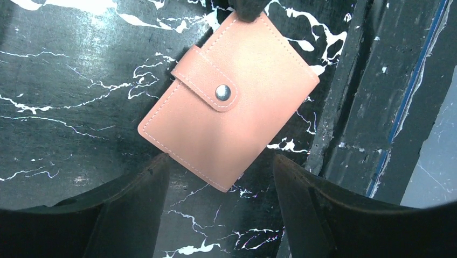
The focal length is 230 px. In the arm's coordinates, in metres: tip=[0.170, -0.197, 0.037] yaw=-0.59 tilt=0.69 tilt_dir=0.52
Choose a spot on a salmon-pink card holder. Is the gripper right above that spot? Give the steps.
Salmon-pink card holder: at (243, 84)
Going straight down, the gripper lands at: (217, 155)
Error right in the picture: about 0.016 m
Error up in the picture: about 0.047 m
Picture right, in the arm's axes = (cos(yaw), sin(yaw)) = (cos(-0.59), sin(-0.59)) = (0.831, -0.556)
Picture up, in the arm's axes = (-sin(yaw), cos(yaw)) = (0.556, 0.831)
Move = error right * picture right + error up * picture up = 0.016 * (0.831, -0.556) + 0.047 * (0.556, 0.831) = (0.039, 0.030) m
Target = tip + move = (0.170, -0.197) + (0.039, 0.030) = (0.209, -0.167) m
Length of the move = sqrt(0.039^2 + 0.030^2) = 0.049 m
Lined up (within 0.02 m)? 0.049 >= 0.02, so no
